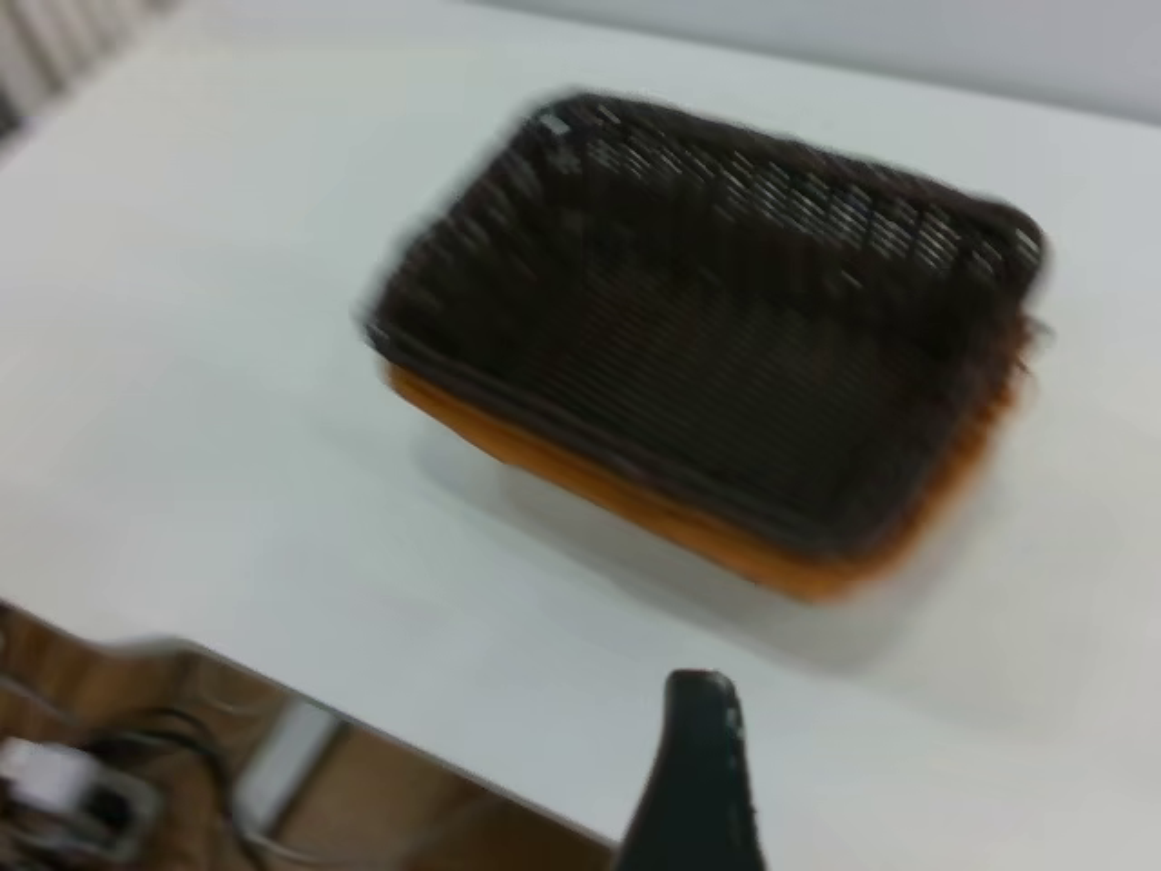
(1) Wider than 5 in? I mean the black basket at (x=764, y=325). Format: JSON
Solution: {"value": true}
